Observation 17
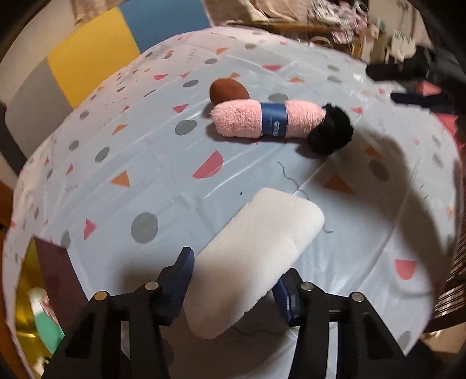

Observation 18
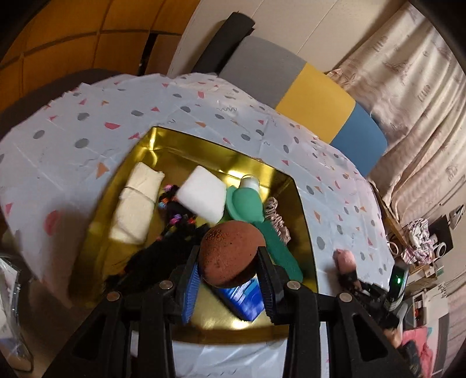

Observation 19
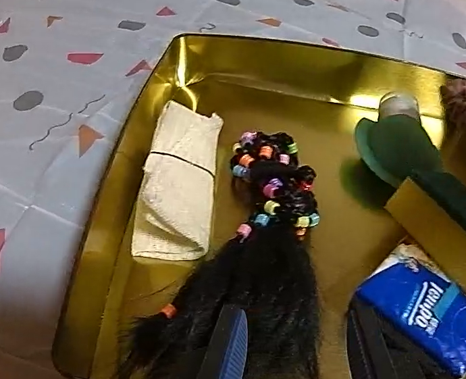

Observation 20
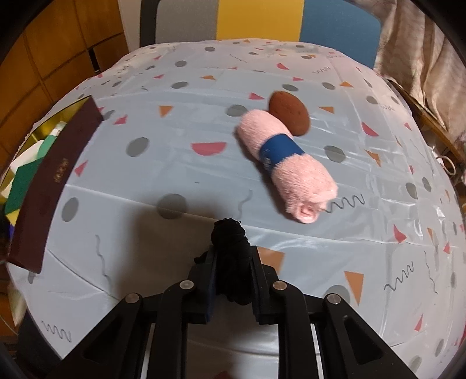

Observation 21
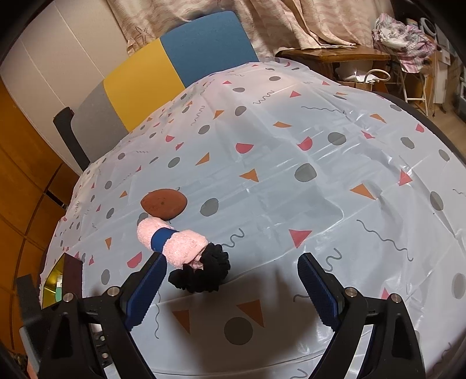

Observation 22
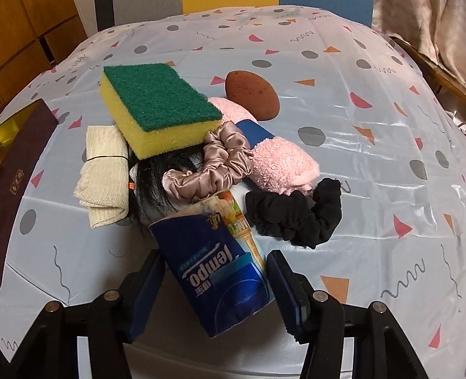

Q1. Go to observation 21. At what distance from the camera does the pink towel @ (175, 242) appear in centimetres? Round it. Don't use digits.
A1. Twenty centimetres

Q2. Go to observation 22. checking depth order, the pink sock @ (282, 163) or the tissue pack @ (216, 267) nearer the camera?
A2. The tissue pack

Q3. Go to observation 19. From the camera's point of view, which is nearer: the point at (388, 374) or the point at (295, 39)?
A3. The point at (388, 374)

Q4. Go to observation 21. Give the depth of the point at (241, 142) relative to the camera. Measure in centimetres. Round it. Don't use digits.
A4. Thirty centimetres

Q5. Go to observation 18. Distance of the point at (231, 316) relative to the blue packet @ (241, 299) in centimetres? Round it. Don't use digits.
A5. Four centimetres

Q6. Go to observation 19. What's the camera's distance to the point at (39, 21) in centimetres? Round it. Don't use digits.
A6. Forty-three centimetres

